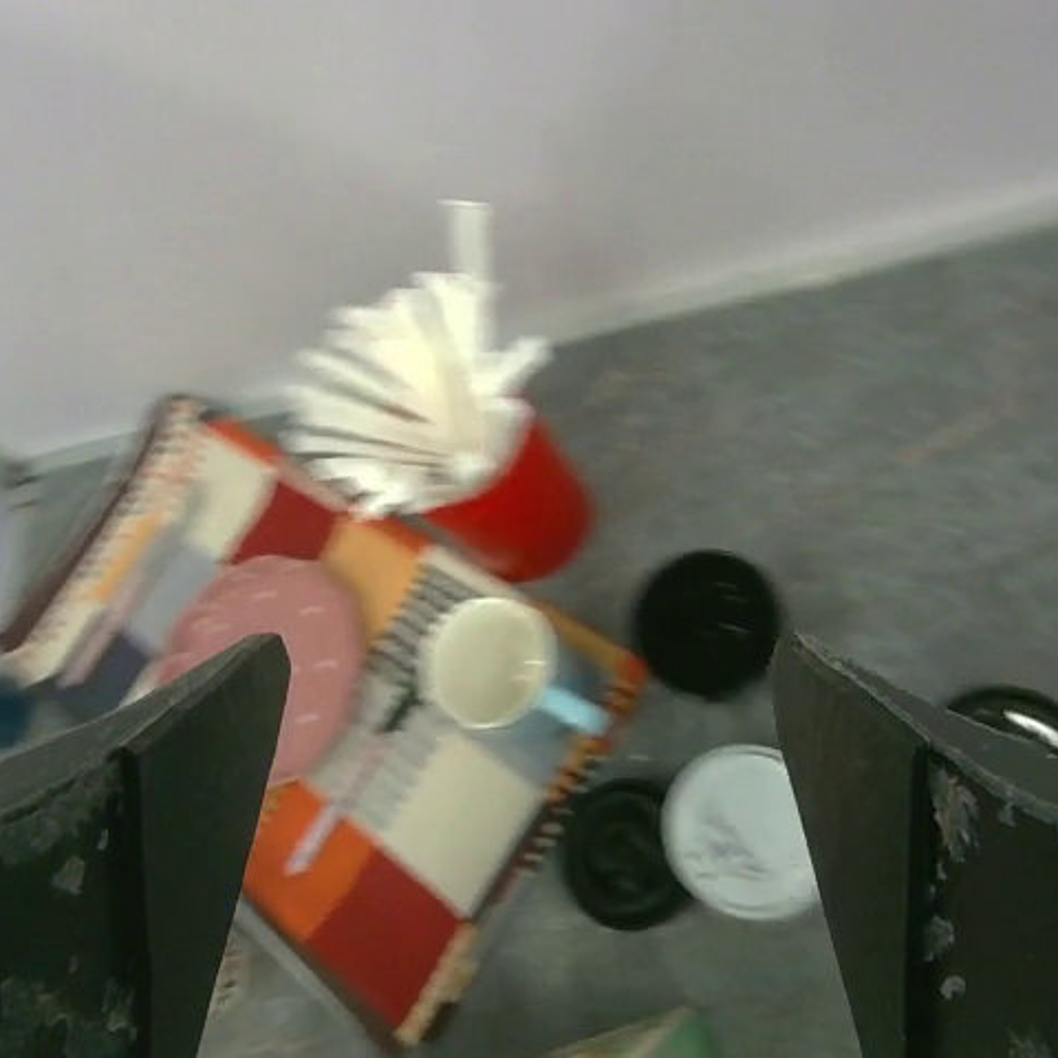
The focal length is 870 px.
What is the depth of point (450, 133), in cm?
57.9
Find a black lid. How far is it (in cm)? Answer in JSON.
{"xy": [706, 622], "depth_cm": 54.6}
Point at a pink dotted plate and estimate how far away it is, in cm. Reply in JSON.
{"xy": [289, 596], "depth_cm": 72.1}
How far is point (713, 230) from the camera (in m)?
0.676
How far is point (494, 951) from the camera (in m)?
0.577
